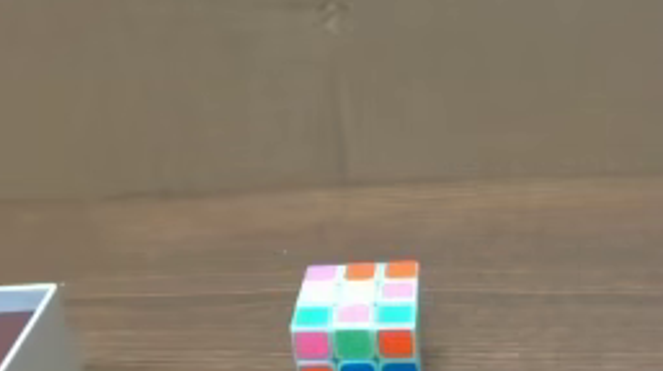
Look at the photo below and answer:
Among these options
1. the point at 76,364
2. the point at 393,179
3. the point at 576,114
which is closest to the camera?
the point at 76,364

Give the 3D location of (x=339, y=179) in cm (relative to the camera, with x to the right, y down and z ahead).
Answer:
(0.5, -0.4, 63.4)

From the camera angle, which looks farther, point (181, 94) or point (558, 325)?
point (181, 94)

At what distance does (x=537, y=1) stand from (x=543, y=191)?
5.24 inches

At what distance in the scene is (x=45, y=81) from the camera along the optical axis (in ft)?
2.08

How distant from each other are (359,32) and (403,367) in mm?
283

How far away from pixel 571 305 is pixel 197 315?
0.21 m

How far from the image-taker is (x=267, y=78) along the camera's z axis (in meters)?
0.61

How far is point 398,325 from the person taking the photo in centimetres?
36.3

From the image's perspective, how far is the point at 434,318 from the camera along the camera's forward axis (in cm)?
46.5

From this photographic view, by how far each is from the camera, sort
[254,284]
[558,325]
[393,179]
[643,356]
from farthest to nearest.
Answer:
[393,179]
[254,284]
[558,325]
[643,356]

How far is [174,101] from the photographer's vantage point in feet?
2.06

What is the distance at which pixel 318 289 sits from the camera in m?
0.40

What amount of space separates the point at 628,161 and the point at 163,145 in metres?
0.34

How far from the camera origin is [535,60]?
57.5 cm

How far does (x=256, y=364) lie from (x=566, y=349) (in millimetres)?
160

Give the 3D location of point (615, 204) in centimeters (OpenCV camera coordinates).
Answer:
(18.9, 1.3, 56.5)

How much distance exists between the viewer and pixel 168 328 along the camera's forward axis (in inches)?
19.01

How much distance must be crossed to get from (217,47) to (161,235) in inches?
5.57

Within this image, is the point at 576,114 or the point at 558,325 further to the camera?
the point at 576,114

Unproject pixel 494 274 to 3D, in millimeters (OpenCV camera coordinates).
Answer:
(96, 53, 500)

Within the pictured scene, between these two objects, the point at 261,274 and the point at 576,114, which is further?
the point at 576,114

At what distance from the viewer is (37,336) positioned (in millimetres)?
327
